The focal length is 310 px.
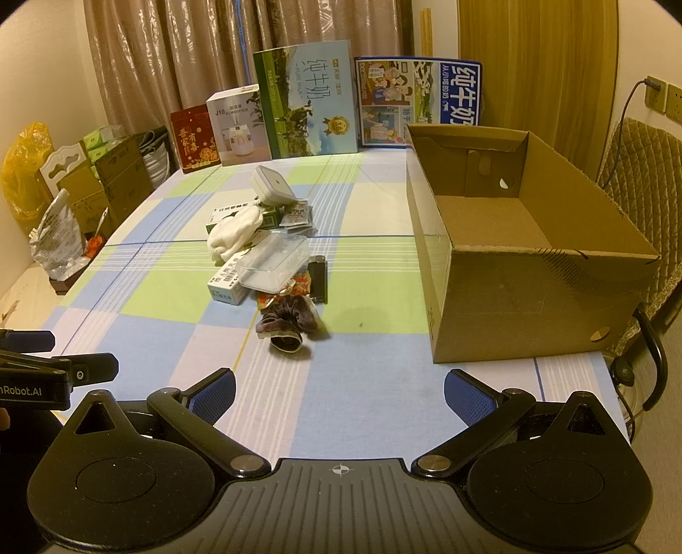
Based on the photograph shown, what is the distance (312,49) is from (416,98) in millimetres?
247

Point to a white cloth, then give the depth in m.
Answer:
(235, 232), 0.388 m

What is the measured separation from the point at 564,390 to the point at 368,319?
0.21 m

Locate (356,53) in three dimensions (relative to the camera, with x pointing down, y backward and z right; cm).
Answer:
(-114.6, -119.4, 8.4)

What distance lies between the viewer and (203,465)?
55mm

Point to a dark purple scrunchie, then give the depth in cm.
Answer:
(290, 324), 28.9 cm

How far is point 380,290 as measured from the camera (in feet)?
1.18

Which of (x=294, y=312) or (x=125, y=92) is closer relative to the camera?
(x=294, y=312)

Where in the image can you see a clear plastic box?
(273, 262)

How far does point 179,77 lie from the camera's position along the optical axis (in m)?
1.23

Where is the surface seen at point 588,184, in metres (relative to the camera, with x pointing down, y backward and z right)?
(-0.130, -0.273, 0.292)

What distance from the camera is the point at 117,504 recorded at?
3.7 cm

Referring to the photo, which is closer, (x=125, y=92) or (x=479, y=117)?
(x=479, y=117)

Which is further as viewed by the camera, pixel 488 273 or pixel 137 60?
pixel 137 60

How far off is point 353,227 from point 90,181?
46.32 inches

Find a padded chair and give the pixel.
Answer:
[640, 170]

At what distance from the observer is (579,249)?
31.1cm

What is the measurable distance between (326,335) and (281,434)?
0.11 metres

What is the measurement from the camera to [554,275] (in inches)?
7.68

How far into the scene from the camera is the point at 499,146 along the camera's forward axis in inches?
16.58

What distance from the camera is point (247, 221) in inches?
15.42
